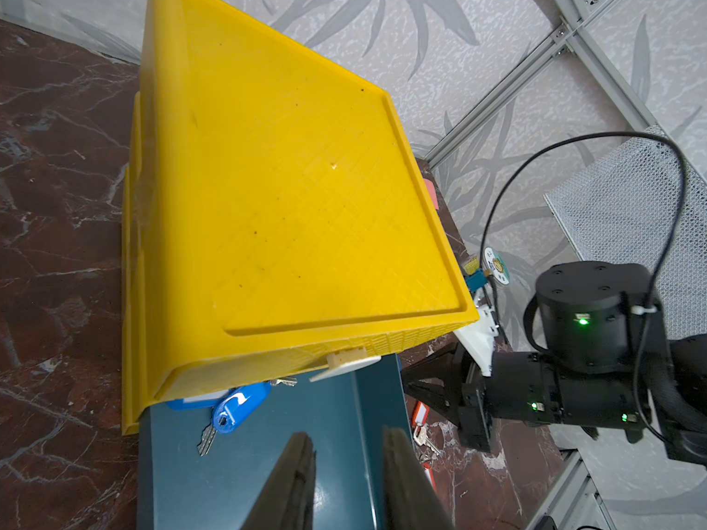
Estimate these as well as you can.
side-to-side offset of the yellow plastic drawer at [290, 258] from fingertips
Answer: Left by 2.6 cm
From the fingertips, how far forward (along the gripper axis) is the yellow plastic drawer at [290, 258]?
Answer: 6.7 cm
